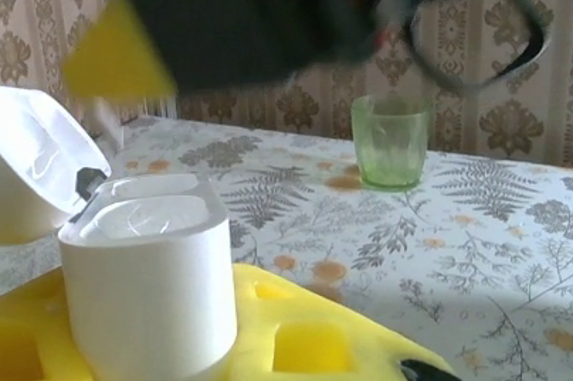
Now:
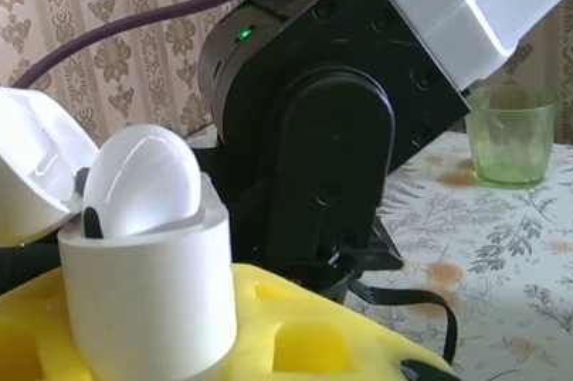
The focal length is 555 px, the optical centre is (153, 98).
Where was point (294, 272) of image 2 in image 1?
hidden
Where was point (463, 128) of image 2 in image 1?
[350, 135]
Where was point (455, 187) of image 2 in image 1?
[342, 190]
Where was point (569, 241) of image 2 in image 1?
[439, 238]
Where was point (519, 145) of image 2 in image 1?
[398, 150]
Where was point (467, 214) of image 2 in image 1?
[351, 215]
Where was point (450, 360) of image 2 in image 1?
hidden
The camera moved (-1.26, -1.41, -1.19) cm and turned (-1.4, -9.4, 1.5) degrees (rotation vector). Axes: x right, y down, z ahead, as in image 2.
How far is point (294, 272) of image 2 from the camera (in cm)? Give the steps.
Match in image 1: hidden, so can't triangulate
Estimated depth ≈ 17.2 cm
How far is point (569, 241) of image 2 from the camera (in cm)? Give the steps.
Match in image 1: (439, 238)
Lens distortion: too large to triangulate
Estimated depth ≈ 46.7 cm
